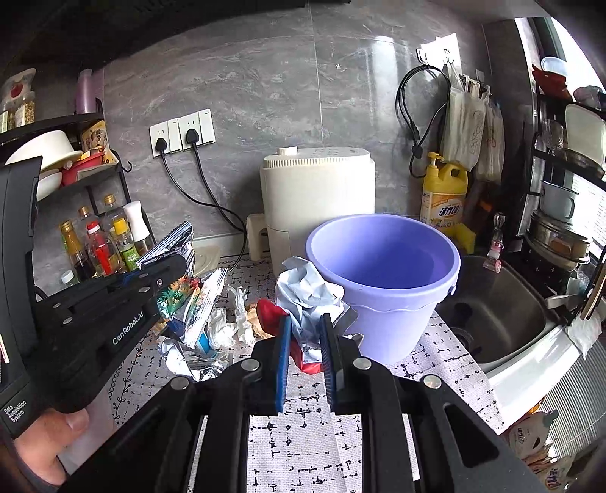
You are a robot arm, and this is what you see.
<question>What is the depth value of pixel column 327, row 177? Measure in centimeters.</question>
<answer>33.1</answer>
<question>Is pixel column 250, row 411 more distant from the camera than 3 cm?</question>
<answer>Yes.</answer>
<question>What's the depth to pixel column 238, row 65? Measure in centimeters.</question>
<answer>38.8</answer>
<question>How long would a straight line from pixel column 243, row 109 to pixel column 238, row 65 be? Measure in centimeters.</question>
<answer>12.3</answer>
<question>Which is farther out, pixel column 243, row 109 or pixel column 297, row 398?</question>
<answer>pixel column 243, row 109</answer>
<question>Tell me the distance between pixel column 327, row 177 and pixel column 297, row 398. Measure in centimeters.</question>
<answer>31.7</answer>
